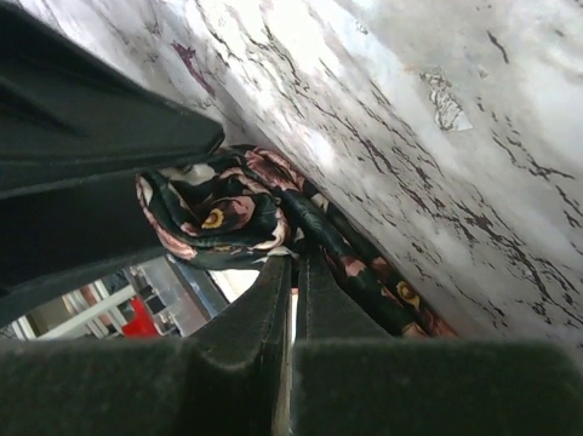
the surface at x=498, y=280 z distance from camera (cm) = 8.9
the surface at x=181, y=208 depth value (cm) = 13.4
the surface at x=383, y=181 z-depth (cm) = 10.4
